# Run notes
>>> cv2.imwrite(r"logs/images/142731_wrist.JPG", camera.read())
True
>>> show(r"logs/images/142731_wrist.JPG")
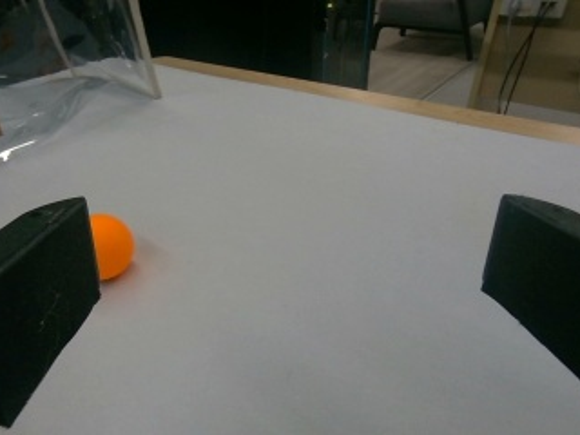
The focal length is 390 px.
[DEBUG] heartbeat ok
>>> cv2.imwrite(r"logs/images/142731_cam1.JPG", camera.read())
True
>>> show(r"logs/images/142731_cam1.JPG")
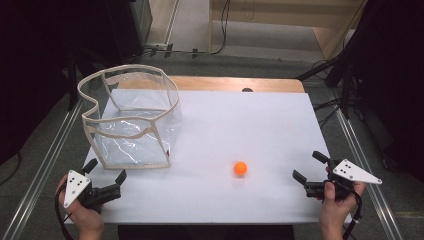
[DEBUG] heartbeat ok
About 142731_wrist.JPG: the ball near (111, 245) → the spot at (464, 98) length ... 2669mm.
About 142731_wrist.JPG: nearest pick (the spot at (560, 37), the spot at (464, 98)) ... The spot at (560, 37).
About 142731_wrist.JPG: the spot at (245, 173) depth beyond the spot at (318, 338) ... 138mm.
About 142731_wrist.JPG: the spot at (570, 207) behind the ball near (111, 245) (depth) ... 73mm.
